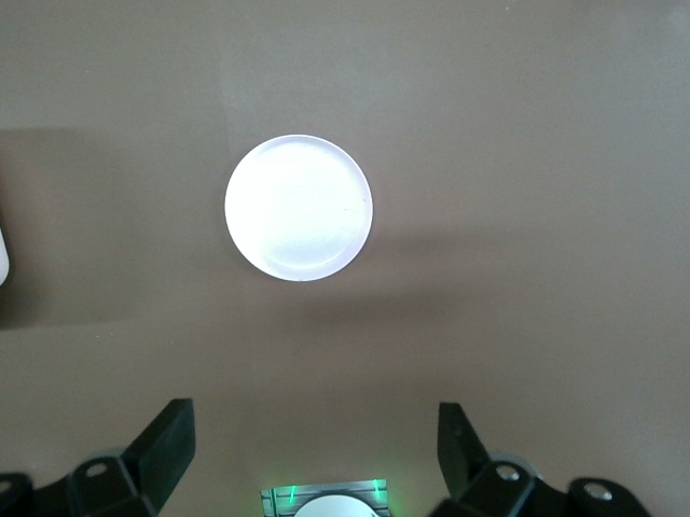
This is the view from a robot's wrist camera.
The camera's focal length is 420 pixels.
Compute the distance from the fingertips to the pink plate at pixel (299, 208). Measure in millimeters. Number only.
400
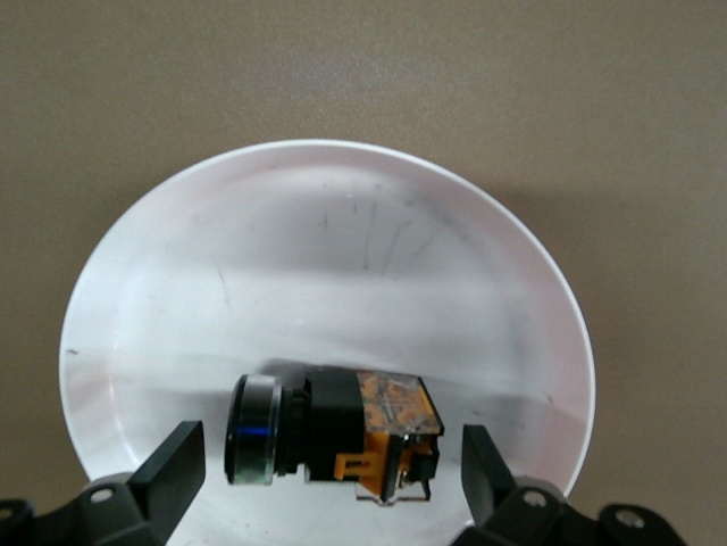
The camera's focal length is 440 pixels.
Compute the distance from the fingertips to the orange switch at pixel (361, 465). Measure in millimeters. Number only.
27
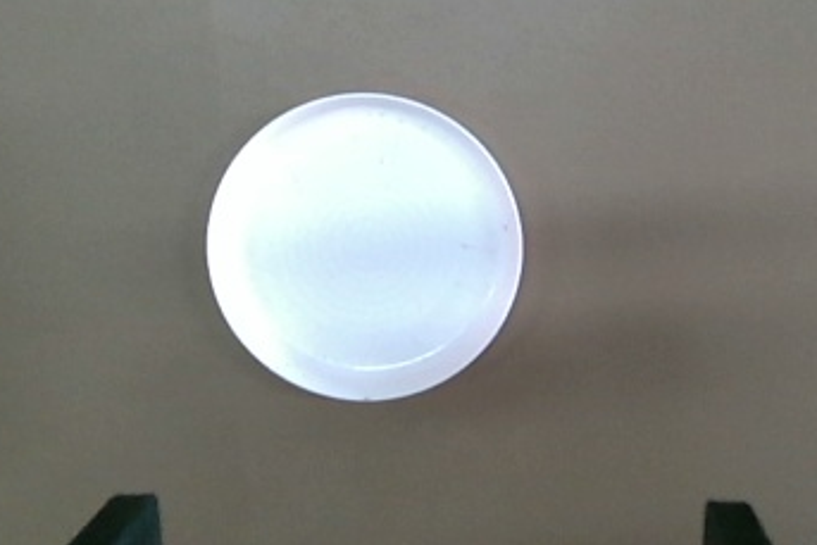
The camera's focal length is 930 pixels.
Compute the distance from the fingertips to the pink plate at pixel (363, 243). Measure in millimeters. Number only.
402
